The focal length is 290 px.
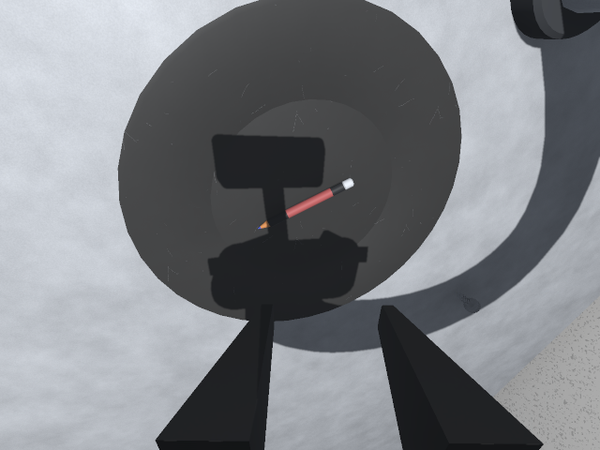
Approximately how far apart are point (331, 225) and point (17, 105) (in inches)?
8.56

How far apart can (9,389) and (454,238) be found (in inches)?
18.01

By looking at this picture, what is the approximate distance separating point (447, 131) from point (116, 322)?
0.32m

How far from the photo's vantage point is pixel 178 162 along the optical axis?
0.610 feet

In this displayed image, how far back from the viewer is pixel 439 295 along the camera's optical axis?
37.6 centimetres

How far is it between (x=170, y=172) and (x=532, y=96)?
0.30 metres

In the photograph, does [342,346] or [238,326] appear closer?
[238,326]

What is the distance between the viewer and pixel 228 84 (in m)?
0.17

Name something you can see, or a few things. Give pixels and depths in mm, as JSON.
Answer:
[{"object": "plate", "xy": [283, 143], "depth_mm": 206}, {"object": "pen", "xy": [307, 203], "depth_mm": 230}]

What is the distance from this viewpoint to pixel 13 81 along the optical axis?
0.15m

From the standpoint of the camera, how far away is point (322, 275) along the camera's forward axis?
28.4cm

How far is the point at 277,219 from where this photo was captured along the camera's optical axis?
0.23 m

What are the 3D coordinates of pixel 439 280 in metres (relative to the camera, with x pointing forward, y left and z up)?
(0.358, -0.172, -0.069)

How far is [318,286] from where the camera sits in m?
0.29

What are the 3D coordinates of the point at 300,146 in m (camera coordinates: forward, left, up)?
(0.210, 0.000, 0.057)

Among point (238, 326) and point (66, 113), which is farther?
point (238, 326)

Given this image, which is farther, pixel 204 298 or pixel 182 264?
pixel 204 298

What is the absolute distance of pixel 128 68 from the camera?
0.16 meters
